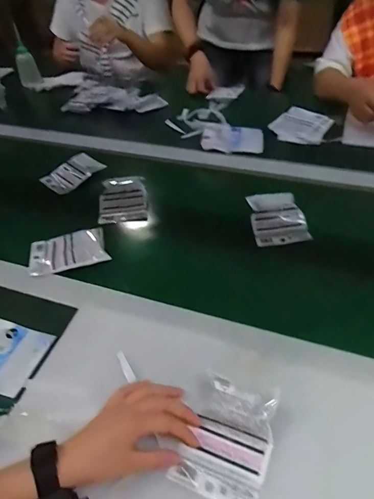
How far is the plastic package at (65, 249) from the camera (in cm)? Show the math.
Opposite edges: (28, 262), (104, 243)
Actual span ≈ 14.0 cm
Span in the image = √((104 − 28)² + (262 − 243)²) = 78 px
Focal length ≈ 390 px
Depth = focal length × actual span ÷ span in the image = 390 × 14.0 ÷ 78 = 70.0 cm
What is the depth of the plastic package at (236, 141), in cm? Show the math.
Opposite edges: (201, 137), (263, 141)
Actual span ≈ 15.3 cm
Span in the image = √((263 − 201)² + (141 − 137)²) = 62 px
Depth = focal length × actual span ÷ span in the image = 390 × 15.3 ÷ 62 = 96.2 cm
